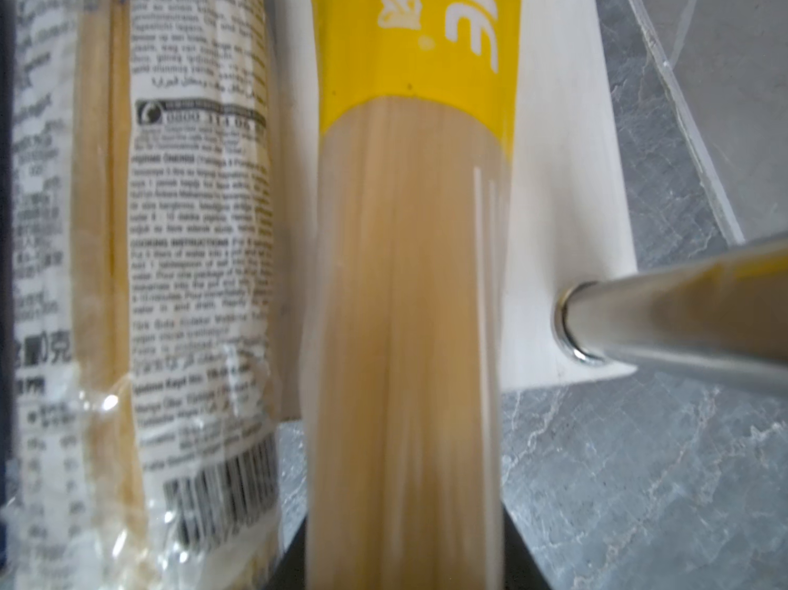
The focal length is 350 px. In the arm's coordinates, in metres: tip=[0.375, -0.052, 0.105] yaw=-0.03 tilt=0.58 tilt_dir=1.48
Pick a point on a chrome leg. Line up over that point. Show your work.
Chrome leg: at (749, 308)
Where the gripper would land: (401, 405)
Offset right in the picture ≈ 0.061 m
Offset up in the picture ≈ 0.042 m
Picture right, in the arm's axes = (cos(yaw), sin(yaw)) = (cos(-0.03), sin(-0.03)) = (1.000, -0.030)
Picture up, in the arm's axes = (-sin(yaw), cos(yaw)) = (0.030, 1.000)
Move = offset right * picture right + offset up * picture up = 0.061 * (1.000, -0.030) + 0.042 * (0.030, 1.000) = (0.062, 0.040) m
Goal = tip + move = (0.375, -0.052) + (0.062, 0.040) = (0.437, -0.012) m
Length of the move = sqrt(0.062^2 + 0.040^2) = 0.074 m
Lined up already (within 0.02 m)? 0.074 >= 0.02, so no
